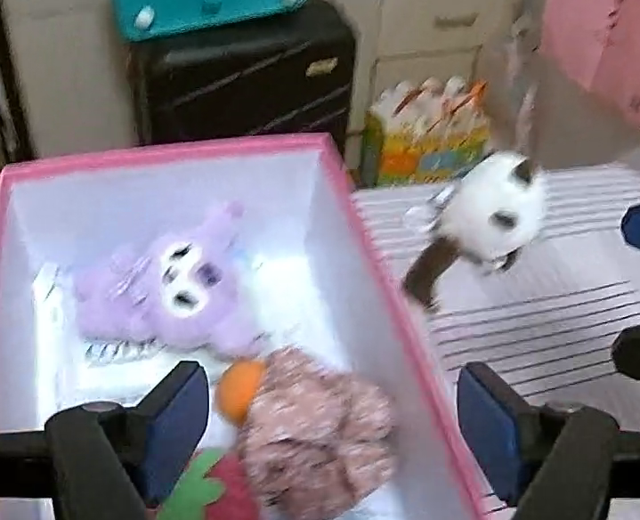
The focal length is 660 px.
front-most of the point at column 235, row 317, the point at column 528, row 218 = the point at column 235, row 317
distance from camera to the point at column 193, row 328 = 38.6 centimeters
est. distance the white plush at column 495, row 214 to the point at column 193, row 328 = 23.0 centimeters
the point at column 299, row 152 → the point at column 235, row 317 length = 11.2 centimeters
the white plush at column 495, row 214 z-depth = 47.0 centimeters
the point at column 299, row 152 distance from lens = 41.9 centimeters
